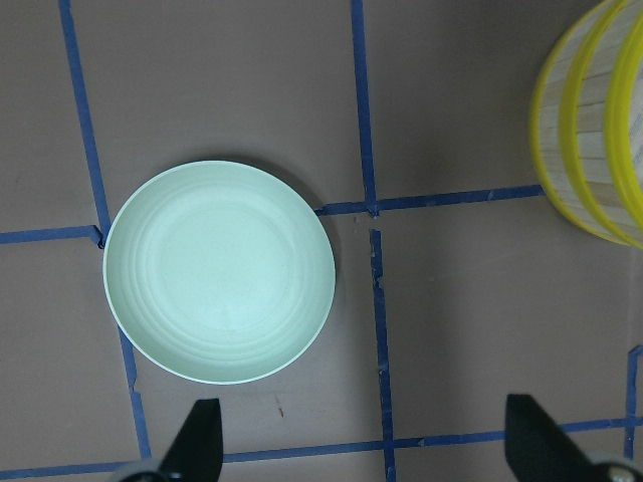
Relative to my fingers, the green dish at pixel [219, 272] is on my left.
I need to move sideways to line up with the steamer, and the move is 17 cm right.
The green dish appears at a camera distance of 43 cm.
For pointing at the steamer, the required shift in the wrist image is up.
